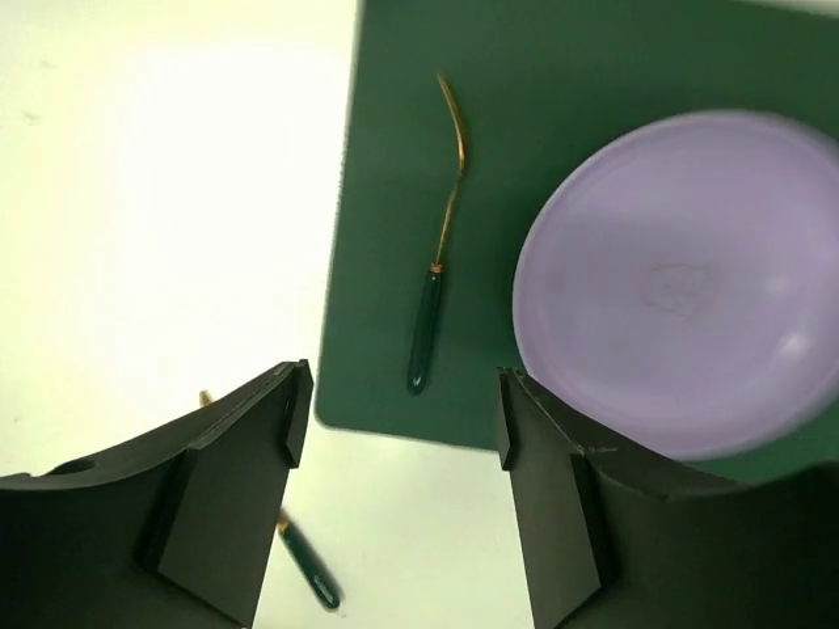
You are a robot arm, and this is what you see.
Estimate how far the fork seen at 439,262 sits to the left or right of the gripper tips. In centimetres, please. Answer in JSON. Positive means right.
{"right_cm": 1.7}
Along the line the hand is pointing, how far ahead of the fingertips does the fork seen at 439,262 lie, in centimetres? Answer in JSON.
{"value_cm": 14.5}
